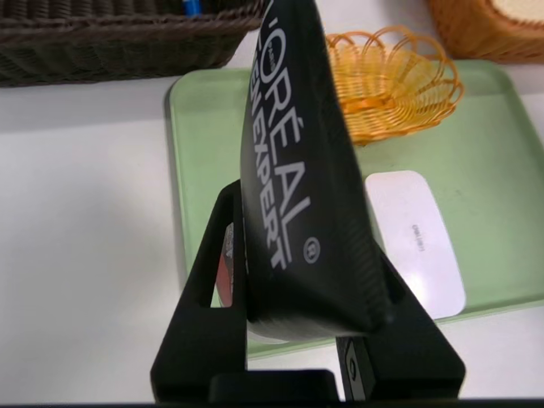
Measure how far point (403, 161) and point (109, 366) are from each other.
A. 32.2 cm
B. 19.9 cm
A
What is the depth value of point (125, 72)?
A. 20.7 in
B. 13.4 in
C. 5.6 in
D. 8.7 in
B
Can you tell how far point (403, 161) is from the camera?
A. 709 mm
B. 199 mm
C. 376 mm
C
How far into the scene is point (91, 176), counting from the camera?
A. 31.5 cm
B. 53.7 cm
A
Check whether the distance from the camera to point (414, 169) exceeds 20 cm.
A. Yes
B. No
A
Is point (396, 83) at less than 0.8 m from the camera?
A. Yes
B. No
A
